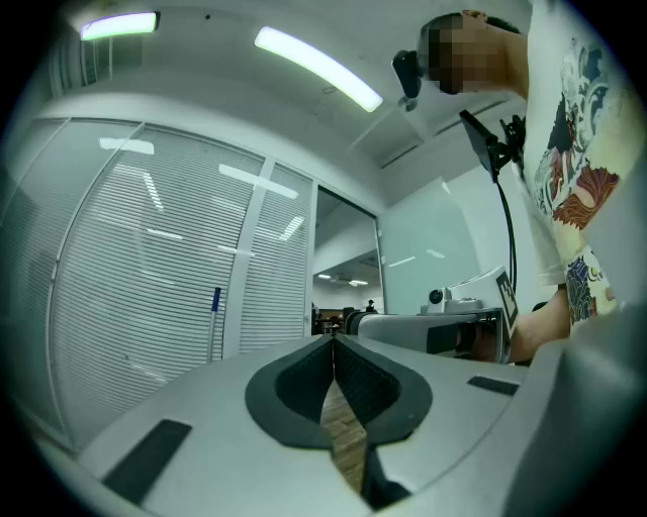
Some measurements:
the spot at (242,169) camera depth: 1.02 meters
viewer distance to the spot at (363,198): 1.83 meters
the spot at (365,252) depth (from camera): 2.61 meters
